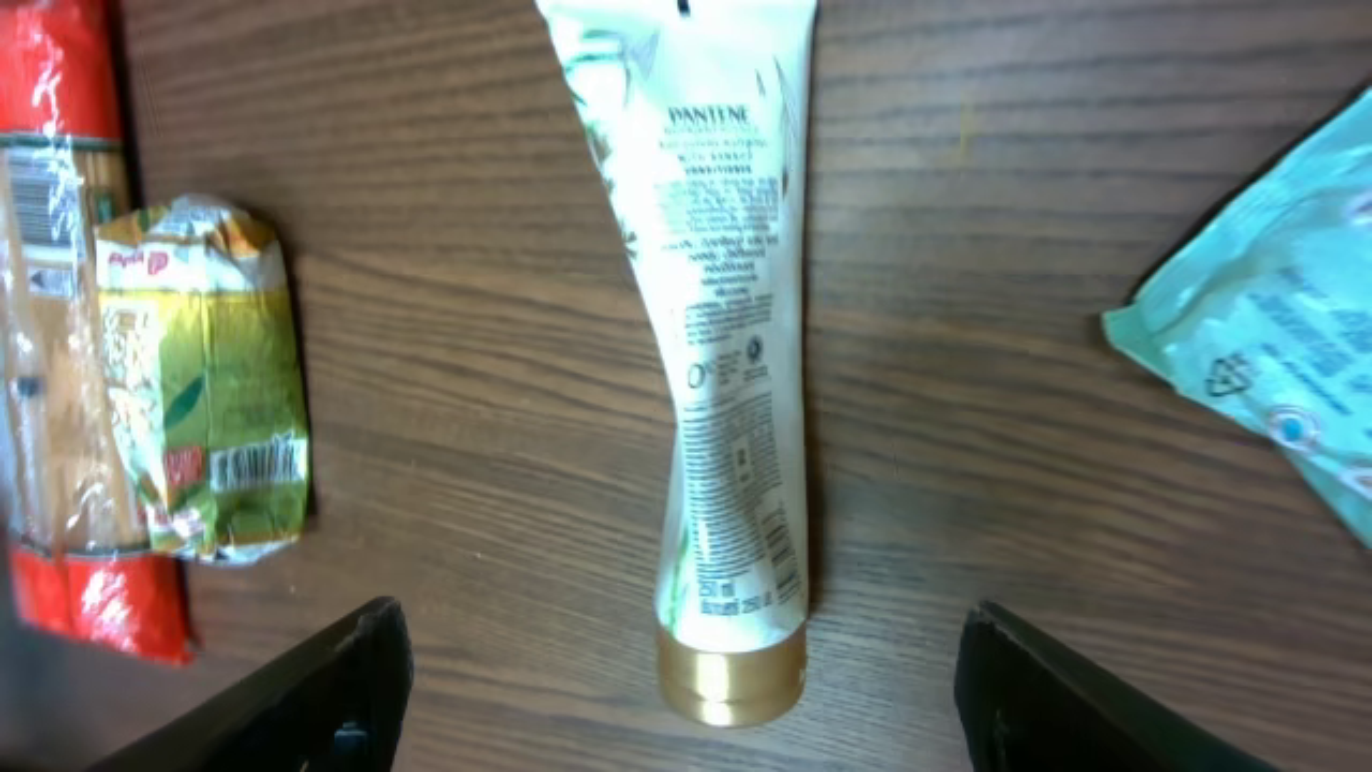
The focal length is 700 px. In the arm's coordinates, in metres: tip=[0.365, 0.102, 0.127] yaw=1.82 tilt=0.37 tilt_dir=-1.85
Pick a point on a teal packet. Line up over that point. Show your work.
Teal packet: pixel (1287, 342)
Where the gripper would land: (817, 394)
Offset right in the image ≈ 0.108 m
Offset up in the image ≈ 0.029 m
Image right, in the arm's axes = (cos(yaw), sin(yaw)) = (cos(1.82), sin(1.82)) = (-0.247, 0.969)
Image up, in the arm's axes = (-sin(yaw), cos(yaw)) = (-0.969, -0.247)
Move = offset right × image right + offset up × image up = 0.108 × (-0.247, 0.969) + 0.029 × (-0.969, -0.247) = (-0.055, 0.097) m
Target = tip + move = (0.365, 0.102) + (-0.055, 0.097) = (0.310, 0.199) m
Distance to move = √((-0.055)² + 0.097²) = 0.112 m
Lined up to begin with (within 0.02 m)? 0.112 ≥ 0.02, so no
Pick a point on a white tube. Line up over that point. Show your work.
White tube: pixel (719, 387)
Where the gripper would land: (817, 394)
Offset right in the image ≈ -0.020 m
Offset up in the image ≈ 0.012 m
Image right, in the arm's axes = (cos(yaw), sin(yaw)) = (cos(1.82), sin(1.82)) = (-0.247, 0.969)
Image up, in the arm's axes = (-sin(yaw), cos(yaw)) = (-0.969, -0.247)
Move = offset right × image right + offset up × image up = -0.020 × (-0.247, 0.969) + 0.012 × (-0.969, -0.247) = (-0.007, -0.022) m
Target = tip + move = (0.365, 0.102) + (-0.007, -0.022) = (0.358, 0.080) m
Distance to move = √((-0.007)² + (-0.022)²) = 0.023 m
Lined up to begin with (within 0.02 m)? 0.023 ≥ 0.02, so no
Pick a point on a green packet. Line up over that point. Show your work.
Green packet: pixel (211, 376)
Where the gripper would land: (817, 394)
Offset right in the image ≈ -0.219 m
Offset up in the image ≈ -0.005 m (measured parallel to the ground, though from here the point appears above the landing spot)
Image right, in the arm's axes = (cos(yaw), sin(yaw)) = (cos(1.82), sin(1.82)) = (-0.247, 0.969)
Image up, in the arm's axes = (-sin(yaw), cos(yaw)) = (-0.969, -0.247)
Move = offset right × image right + offset up × image up = -0.219 × (-0.247, 0.969) + (-0.005) × (-0.969, -0.247) = (0.059, -0.211) m
Target = tip + move = (0.365, 0.102) + (0.059, -0.211) = (0.424, -0.109) m
Distance to move = √(0.059² + (-0.211)²) = 0.219 m
Lined up to begin with (within 0.02 m)? 0.219 ≥ 0.02, so no
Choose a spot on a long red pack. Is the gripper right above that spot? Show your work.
Long red pack: pixel (52, 279)
Where the gripper would land: (817, 394)
Offset right in the image ≈ -0.310 m
Offset up in the image ≈ 0.026 m
Image right, in the arm's axes = (cos(yaw), sin(yaw)) = (cos(1.82), sin(1.82)) = (-0.247, 0.969)
Image up, in the arm's axes = (-sin(yaw), cos(yaw)) = (-0.969, -0.247)
Move = offset right × image right + offset up × image up = -0.310 × (-0.247, 0.969) + 0.026 × (-0.969, -0.247) = (0.051, -0.307) m
Target = tip + move = (0.365, 0.102) + (0.051, -0.307) = (0.416, -0.205) m
Distance to move = √(0.051² + (-0.307)²) = 0.311 m
Lined up (within 0.02 m)? 0.311 ≥ 0.02, so no
